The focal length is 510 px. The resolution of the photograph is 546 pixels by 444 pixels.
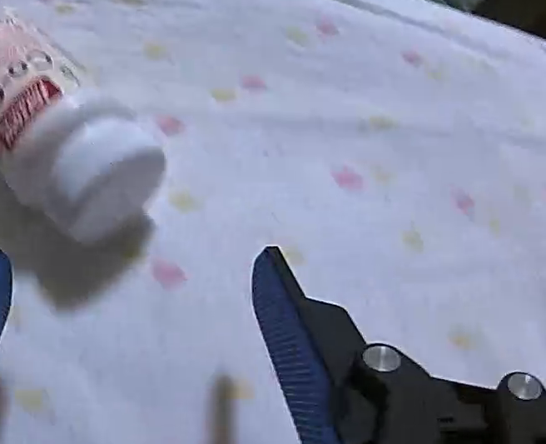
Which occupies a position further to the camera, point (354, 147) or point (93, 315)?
point (354, 147)

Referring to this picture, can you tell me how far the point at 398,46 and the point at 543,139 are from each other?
81 mm

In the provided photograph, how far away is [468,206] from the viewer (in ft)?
0.634

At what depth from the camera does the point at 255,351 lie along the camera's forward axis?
15.4 cm

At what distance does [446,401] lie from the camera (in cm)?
8.3

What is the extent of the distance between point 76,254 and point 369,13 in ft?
0.541

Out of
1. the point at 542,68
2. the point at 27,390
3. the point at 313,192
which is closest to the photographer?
the point at 27,390

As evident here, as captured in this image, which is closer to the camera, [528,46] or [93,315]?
[93,315]

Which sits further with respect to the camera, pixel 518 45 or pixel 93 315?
pixel 518 45

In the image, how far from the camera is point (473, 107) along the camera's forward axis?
0.212 meters

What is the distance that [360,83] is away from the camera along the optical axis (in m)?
0.208

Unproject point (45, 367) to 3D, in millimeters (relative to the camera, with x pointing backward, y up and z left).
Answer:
(-136, -45, 63)

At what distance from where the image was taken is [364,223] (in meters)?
0.183

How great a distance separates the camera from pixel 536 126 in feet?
0.702

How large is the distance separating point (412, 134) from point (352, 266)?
6.4cm

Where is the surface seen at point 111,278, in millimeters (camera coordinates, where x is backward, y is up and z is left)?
(-155, -19, 50)

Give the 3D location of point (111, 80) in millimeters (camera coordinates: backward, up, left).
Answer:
(-192, 56, 64)

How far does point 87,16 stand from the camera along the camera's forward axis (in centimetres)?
20.0

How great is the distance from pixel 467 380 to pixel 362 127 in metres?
0.104

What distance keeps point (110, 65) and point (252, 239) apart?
0.094 m

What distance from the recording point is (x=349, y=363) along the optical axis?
88mm

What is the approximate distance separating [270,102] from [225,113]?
19 mm

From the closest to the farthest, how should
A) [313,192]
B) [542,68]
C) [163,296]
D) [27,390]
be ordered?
[27,390], [163,296], [313,192], [542,68]
